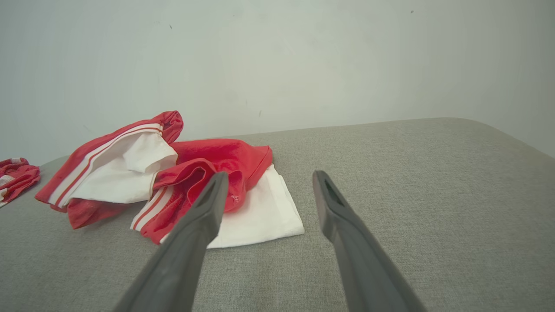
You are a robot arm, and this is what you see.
- the point at 73,259 further from lens than the point at 461,151
Yes or no?
- no
- Which one is farther, camera-wise: the point at 255,234 or the point at 88,162?
- It's the point at 88,162.
- How far is it from the point at 88,162 over to the point at 255,234?
- I'd say 24.0 cm.
